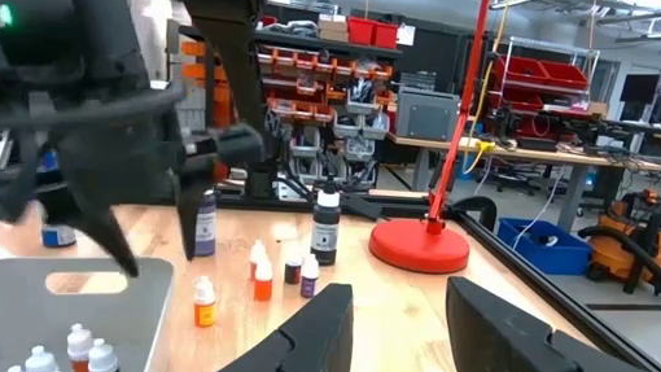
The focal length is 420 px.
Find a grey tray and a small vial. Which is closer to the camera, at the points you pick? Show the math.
Grey tray: pixel (13, 316), depth ≈ 32.7 cm
Small vial: pixel (204, 297), depth ≈ 38.4 cm
Comparison: 32.7 < 38.4
Closer: grey tray
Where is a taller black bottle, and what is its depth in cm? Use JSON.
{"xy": [327, 208], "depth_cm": 52.4}
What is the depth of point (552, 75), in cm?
404.4
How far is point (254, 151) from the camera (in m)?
0.29
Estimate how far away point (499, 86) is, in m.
3.87
